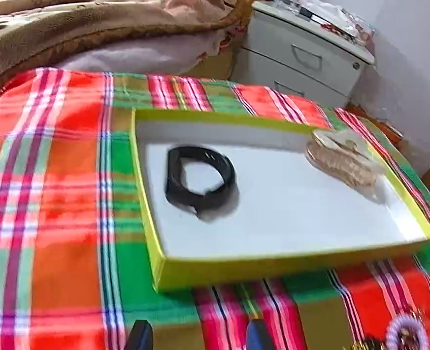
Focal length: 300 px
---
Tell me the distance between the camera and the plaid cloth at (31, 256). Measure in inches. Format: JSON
{"estimate_in": 5.9}
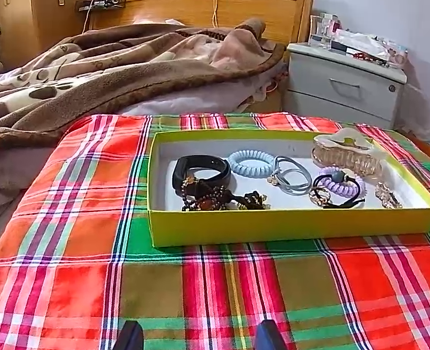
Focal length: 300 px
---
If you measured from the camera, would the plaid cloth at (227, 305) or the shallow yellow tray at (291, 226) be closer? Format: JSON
{"estimate": "plaid cloth"}
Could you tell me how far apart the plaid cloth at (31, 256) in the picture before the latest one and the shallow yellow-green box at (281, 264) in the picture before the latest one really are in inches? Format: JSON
{"estimate_in": 6.0}
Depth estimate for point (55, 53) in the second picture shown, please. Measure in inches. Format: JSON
{"estimate_in": 46.0}
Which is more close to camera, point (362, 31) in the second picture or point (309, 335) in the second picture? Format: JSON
{"estimate": "point (309, 335) in the second picture"}
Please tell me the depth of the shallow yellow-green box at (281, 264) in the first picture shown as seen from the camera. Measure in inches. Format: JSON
{"estimate_in": 6.8}
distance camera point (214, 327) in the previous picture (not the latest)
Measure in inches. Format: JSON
{"estimate_in": 6.0}
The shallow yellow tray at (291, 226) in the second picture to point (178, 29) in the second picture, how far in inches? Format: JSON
{"estimate_in": 54.0}
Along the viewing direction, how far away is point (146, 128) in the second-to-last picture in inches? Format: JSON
{"estimate_in": 10.1}
